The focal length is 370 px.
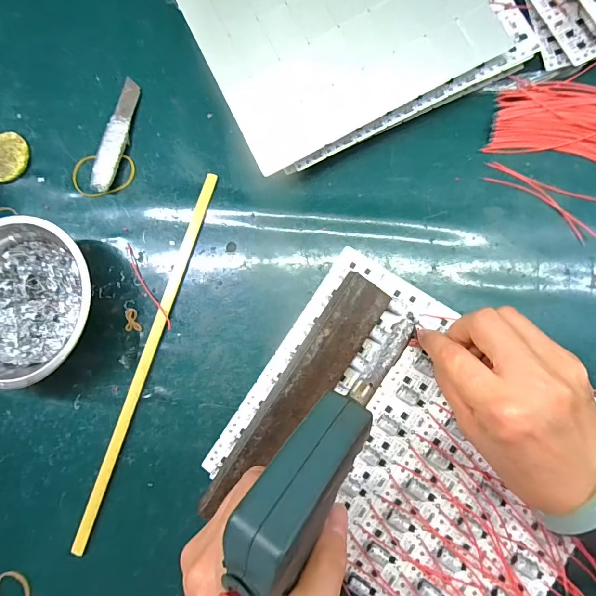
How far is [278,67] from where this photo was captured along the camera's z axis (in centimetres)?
28.8

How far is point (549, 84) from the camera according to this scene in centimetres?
28.7

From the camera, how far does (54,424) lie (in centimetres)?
30.7

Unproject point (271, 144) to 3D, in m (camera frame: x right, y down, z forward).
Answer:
(-0.020, -0.116, 0.282)

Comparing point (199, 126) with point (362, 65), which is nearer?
point (362, 65)

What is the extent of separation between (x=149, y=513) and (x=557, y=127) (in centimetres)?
43.1

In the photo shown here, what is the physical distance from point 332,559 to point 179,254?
9.34 inches

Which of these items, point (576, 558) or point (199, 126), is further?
point (199, 126)

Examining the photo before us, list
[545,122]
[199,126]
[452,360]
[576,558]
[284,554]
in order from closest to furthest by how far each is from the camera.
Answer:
[284,554], [452,360], [576,558], [545,122], [199,126]

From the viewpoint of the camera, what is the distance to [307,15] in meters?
0.290

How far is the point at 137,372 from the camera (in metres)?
0.298

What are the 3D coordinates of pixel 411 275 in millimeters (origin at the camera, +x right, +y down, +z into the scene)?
(87, -18, 285)

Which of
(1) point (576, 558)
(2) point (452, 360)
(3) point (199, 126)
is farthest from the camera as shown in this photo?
(3) point (199, 126)

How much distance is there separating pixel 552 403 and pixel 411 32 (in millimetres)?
271

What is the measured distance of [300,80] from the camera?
0.286 meters

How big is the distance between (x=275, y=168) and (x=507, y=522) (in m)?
0.301

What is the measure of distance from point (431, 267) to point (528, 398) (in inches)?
4.85

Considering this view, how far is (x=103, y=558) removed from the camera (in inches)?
11.34

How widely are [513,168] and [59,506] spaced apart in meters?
0.447

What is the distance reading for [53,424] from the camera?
0.307m

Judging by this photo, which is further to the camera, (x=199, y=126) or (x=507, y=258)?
(x=199, y=126)

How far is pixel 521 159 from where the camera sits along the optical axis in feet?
0.944

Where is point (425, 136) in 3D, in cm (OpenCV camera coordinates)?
(10.2, -12.9, 29.6)
